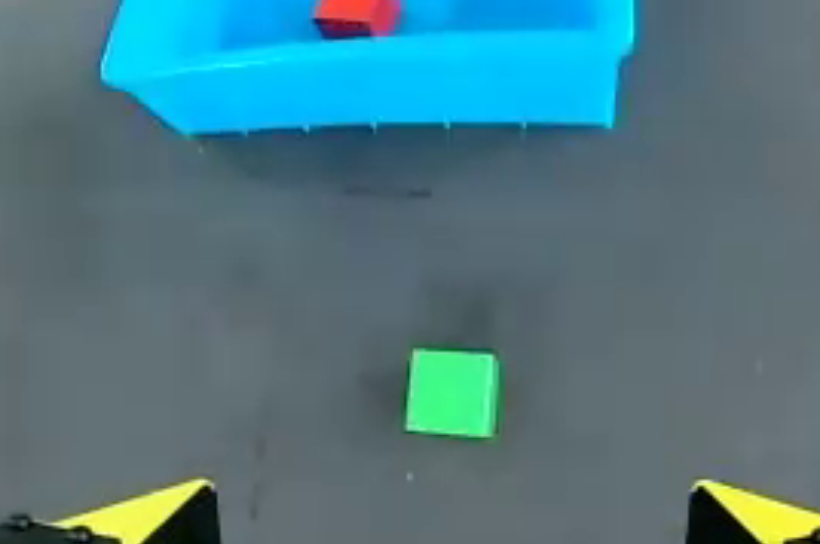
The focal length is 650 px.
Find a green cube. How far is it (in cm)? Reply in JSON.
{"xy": [451, 386], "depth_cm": 22.5}
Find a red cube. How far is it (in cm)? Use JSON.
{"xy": [356, 4], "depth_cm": 27.5}
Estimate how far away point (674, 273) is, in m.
0.252
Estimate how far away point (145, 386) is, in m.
0.274
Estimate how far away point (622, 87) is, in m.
0.277
